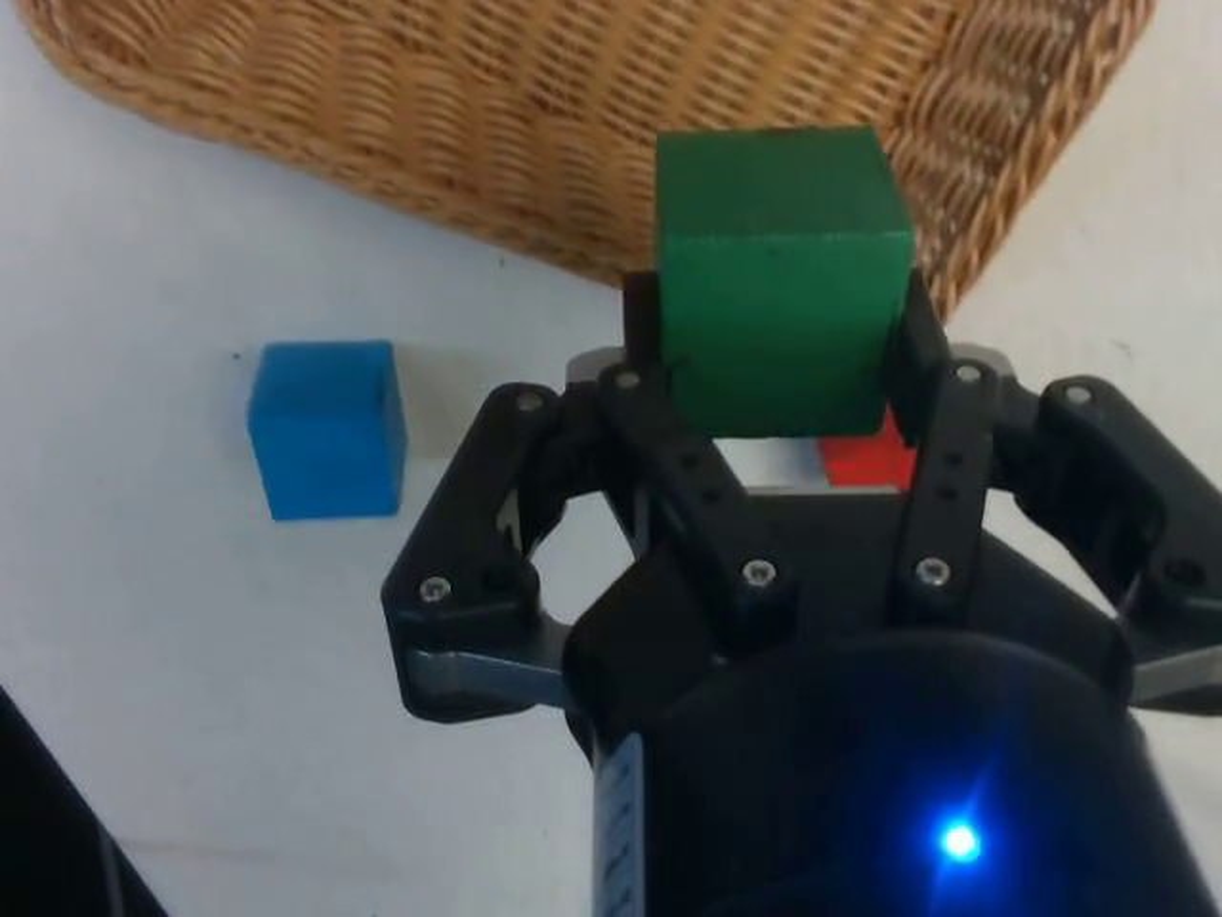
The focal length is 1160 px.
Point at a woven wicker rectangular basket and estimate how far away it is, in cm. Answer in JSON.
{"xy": [499, 119], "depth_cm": 38.1}
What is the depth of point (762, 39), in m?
0.38
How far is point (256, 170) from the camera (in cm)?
41.6
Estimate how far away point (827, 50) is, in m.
0.38
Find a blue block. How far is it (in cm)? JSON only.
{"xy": [325, 419], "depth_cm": 42.5}
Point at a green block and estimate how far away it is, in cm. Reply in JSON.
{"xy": [795, 377], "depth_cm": 21.1}
